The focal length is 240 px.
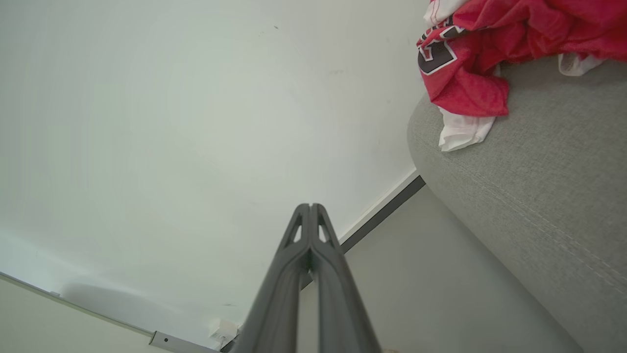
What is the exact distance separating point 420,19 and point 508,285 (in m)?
0.591

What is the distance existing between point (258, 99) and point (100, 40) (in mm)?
358

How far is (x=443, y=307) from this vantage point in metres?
0.514

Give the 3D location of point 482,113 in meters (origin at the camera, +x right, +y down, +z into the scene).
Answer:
(0.174, -0.083, 0.235)

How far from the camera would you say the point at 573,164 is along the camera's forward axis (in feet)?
0.545

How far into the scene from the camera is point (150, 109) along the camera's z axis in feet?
1.915

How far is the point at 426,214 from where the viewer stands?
69.0 cm

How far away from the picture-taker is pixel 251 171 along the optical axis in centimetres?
68.7

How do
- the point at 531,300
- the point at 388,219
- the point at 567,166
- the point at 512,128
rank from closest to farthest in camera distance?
the point at 567,166, the point at 512,128, the point at 531,300, the point at 388,219

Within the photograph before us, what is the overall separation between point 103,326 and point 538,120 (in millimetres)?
1145

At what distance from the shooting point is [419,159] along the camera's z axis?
0.386m

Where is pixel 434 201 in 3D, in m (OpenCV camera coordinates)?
(0.360, 0.017, 0.690)

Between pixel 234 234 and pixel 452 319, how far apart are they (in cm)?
64.6

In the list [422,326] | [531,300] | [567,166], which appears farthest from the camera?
[422,326]

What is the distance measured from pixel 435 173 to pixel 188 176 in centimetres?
63.1

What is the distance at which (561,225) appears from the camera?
0.167m

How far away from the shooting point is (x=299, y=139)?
648 mm

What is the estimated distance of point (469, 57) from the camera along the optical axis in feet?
0.748

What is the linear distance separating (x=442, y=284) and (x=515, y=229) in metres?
0.398

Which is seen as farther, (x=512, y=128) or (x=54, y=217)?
(x=54, y=217)

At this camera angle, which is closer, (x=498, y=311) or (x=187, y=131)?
(x=498, y=311)

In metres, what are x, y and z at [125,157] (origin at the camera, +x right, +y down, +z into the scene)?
(-0.503, -0.104, 0.639)
